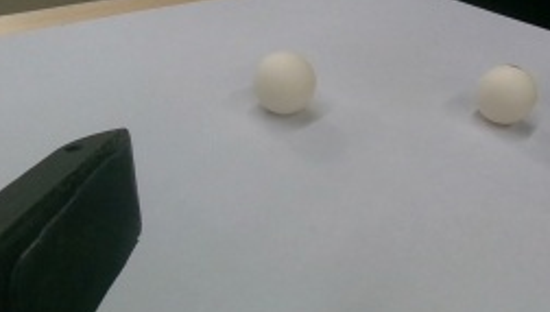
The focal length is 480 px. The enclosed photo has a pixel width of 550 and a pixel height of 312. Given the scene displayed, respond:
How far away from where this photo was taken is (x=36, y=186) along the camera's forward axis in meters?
0.069

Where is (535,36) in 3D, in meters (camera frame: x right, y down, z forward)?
(0.271, -0.124, 0.461)

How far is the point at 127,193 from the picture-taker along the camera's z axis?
0.085 m

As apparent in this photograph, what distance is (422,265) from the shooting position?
0.695 feet

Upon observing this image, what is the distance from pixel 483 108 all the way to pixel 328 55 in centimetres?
13.7

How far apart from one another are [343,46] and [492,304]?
26.2 centimetres

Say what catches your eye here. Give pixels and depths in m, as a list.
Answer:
- plain ball (284, 81): 0.284 m

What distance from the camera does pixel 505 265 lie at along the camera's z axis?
214 millimetres

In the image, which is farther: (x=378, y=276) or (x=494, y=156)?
(x=494, y=156)

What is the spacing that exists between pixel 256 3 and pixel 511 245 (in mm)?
344

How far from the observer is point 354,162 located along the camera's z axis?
270mm

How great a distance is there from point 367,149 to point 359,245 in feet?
0.257

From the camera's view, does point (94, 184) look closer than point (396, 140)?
Yes

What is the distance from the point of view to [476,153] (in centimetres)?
28.5

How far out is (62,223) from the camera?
6.8 centimetres

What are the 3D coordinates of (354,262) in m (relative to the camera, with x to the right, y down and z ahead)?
(0.036, 0.047, 0.212)

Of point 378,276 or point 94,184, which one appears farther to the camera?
point 378,276

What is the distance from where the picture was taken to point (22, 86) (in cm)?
31.7
